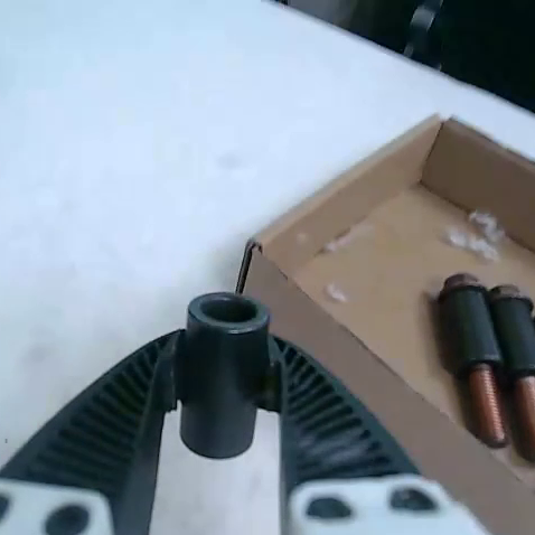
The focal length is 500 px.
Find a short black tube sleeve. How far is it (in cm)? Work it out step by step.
Position in the image: (222, 396)
Edges: (216, 292), (234, 457)
Size in the image = √((234 - 216)² + (457 - 292)²) = 166 px
Physical size ≈ 4.3 cm
Depth = focal length × physical size / size in the image = 500 × 4.3 / 166 = 13.0 cm
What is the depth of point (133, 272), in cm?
23.2
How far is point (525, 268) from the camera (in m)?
0.26
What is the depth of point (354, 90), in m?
0.37
